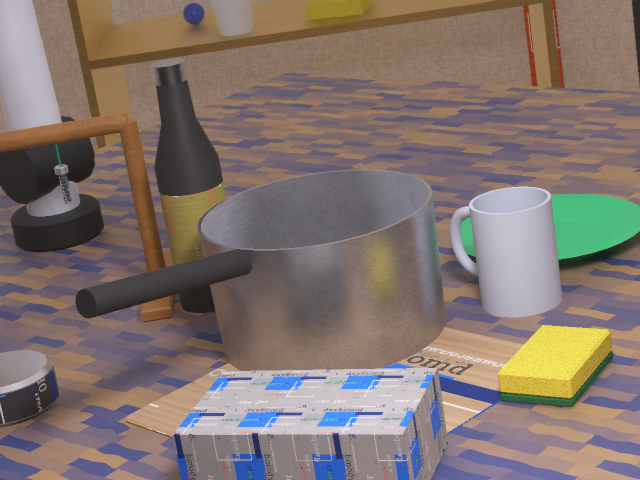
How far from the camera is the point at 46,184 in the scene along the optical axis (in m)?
1.710

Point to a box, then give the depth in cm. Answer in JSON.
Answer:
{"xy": [315, 426], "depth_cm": 108.1}

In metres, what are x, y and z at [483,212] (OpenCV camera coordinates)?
(0.137, -0.023, 1.346)

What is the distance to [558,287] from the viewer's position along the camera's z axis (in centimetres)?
137.5

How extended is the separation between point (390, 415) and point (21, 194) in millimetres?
762

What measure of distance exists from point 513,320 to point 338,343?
165 mm

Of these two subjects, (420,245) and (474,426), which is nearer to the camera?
(474,426)

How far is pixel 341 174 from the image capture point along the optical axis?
144.2 centimetres

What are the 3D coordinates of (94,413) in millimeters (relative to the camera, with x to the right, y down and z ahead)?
(-184, 141, 1312)

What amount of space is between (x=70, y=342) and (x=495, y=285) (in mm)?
396

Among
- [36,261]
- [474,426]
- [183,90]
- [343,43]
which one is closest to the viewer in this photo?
[474,426]

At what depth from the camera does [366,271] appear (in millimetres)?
1275

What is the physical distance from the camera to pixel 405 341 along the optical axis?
1.312 m

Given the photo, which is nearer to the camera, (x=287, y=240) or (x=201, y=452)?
(x=201, y=452)

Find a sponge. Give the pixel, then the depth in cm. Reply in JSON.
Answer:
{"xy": [556, 365], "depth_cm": 120.0}

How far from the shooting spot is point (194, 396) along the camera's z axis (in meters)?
1.309

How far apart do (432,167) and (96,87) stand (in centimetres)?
114.7

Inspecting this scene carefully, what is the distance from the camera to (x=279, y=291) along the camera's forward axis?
1.279 m

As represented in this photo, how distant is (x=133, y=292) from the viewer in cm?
118.0
